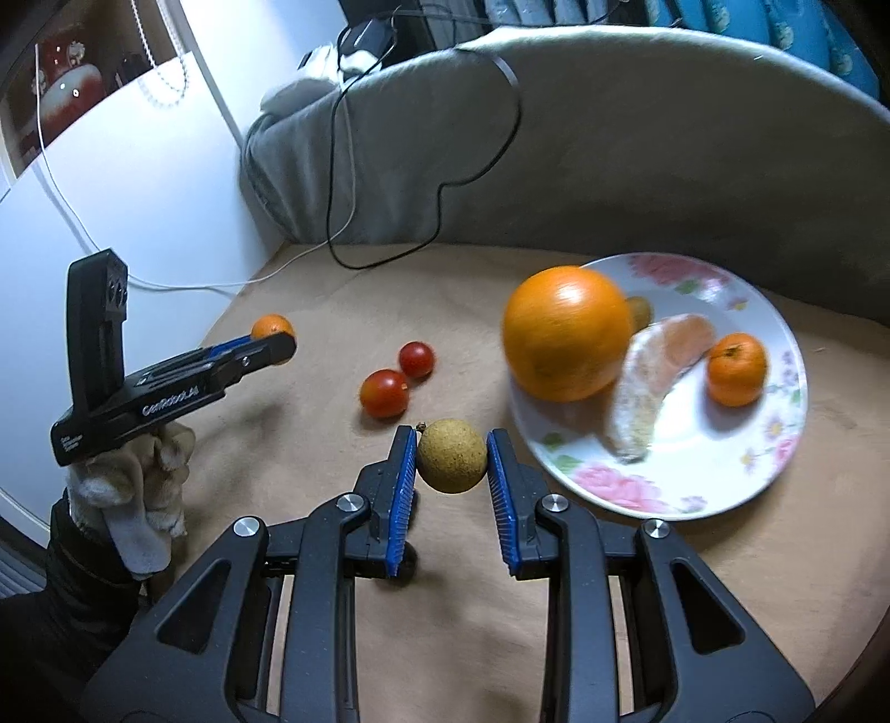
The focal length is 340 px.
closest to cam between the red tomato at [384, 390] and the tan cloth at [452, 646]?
The tan cloth is closer to the camera.
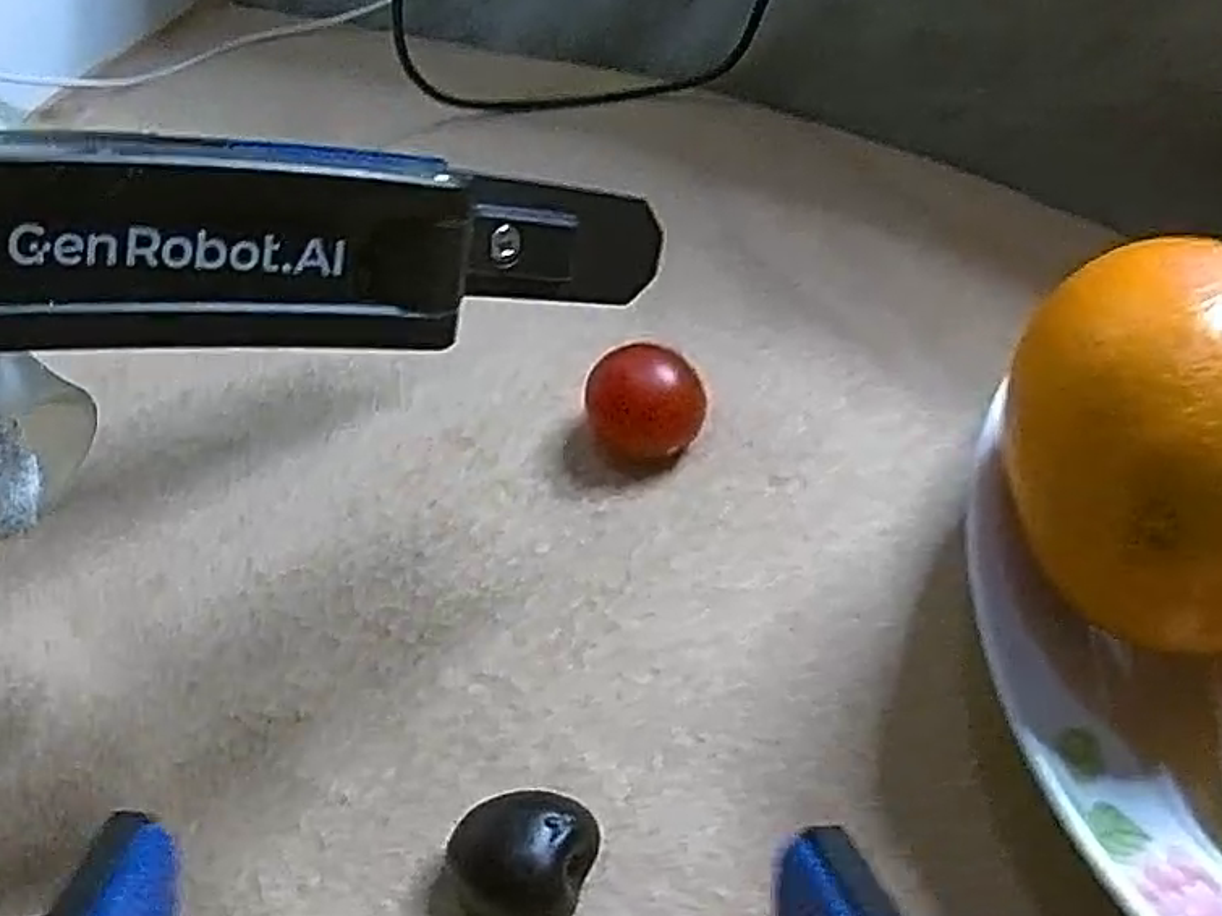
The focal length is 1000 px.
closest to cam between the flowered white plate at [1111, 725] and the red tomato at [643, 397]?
The flowered white plate is closer to the camera.
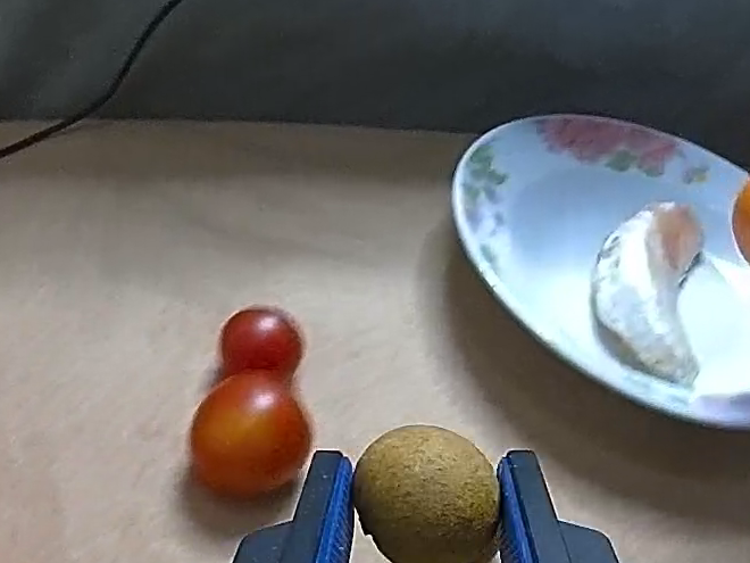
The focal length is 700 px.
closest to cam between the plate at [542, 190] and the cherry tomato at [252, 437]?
The cherry tomato is closer to the camera.
